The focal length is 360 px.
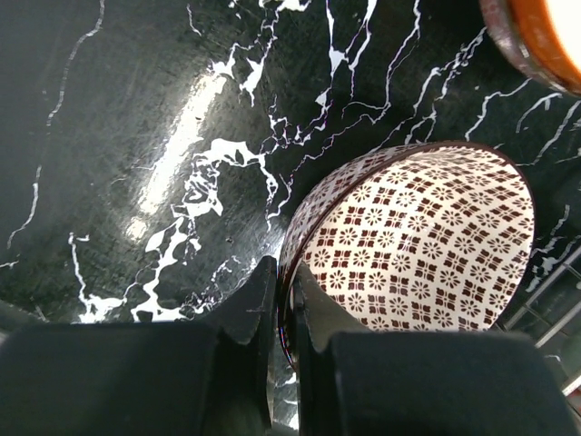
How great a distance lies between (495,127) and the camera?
0.625ft

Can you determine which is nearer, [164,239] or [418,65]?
[418,65]

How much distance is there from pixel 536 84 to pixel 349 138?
4.02 inches

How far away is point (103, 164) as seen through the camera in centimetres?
18.7

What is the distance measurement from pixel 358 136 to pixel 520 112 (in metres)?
0.089

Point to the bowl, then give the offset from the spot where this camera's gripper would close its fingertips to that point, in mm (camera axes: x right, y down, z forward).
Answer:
[418,236], offset (67, -11, 33)

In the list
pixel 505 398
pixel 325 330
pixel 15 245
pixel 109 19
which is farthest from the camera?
pixel 15 245

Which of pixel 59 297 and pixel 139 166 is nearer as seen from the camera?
pixel 139 166

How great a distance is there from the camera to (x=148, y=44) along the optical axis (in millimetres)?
169

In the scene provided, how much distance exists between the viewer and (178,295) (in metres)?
0.215

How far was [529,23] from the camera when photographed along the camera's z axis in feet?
0.378

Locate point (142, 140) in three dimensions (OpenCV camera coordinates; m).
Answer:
(-0.078, -0.042, 0.183)

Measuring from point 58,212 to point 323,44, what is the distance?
167 mm

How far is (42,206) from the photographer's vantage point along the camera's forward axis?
0.630 ft

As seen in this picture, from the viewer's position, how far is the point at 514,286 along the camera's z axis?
6.18 inches

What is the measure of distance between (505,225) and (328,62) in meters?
0.114

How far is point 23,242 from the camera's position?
19.9 cm

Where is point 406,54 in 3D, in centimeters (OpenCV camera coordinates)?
(5.7, -8.3, 17.6)
